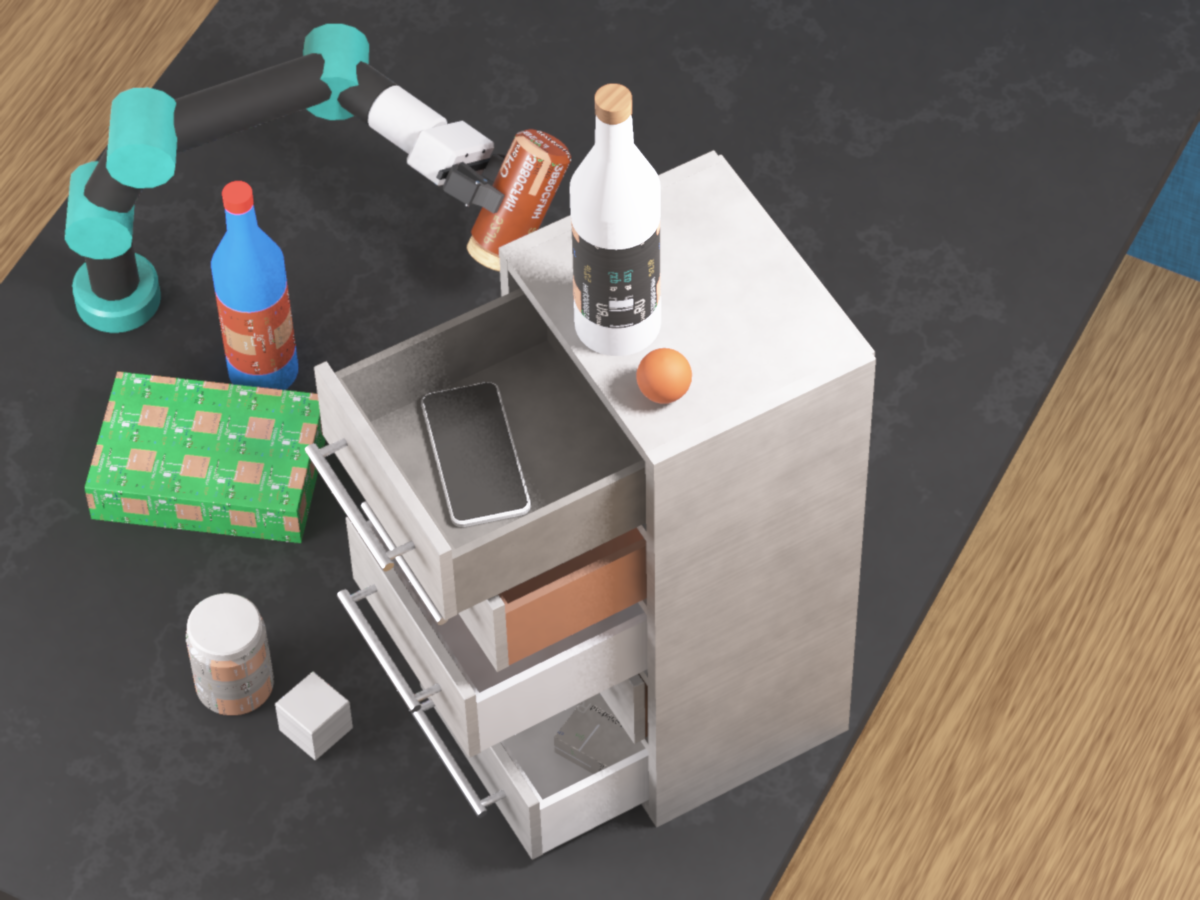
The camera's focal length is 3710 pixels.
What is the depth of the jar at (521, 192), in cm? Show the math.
Actual size: about 15.5 cm
Endpoints: (488, 266), (548, 135)
Size in the image = sqrt((548 - 488)^2 + (266 - 135)^2) = 144 px
Depth = focal length * actual size / size in the image = 3710 * 15.5 / 144 = 399.3 cm
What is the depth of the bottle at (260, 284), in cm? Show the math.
Actual size: about 7.5 cm
Endpoints: (215, 291), (286, 281)
Size in the image = sqrt((286 - 215)^2 + (291 - 281)^2) = 72 px
Depth = focal length * actual size / size in the image = 3710 * 7.5 / 72 = 386.5 cm
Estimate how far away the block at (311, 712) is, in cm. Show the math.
Actual size: about 6.8 cm
Endpoints: (292, 690), (336, 741)
Size in the image = sqrt((336 - 292)^2 + (741 - 690)^2) = 67 px
Depth = focal length * actual size / size in the image = 3710 * 6.8 / 67 = 376.5 cm
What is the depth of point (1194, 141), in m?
4.713
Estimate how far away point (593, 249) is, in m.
3.149
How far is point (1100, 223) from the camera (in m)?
4.142
